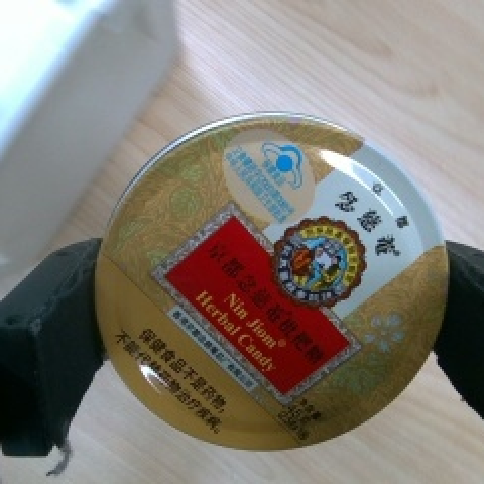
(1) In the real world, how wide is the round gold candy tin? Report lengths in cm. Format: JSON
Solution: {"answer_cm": 6.4}
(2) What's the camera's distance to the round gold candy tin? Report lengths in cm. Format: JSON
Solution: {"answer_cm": 7.8}
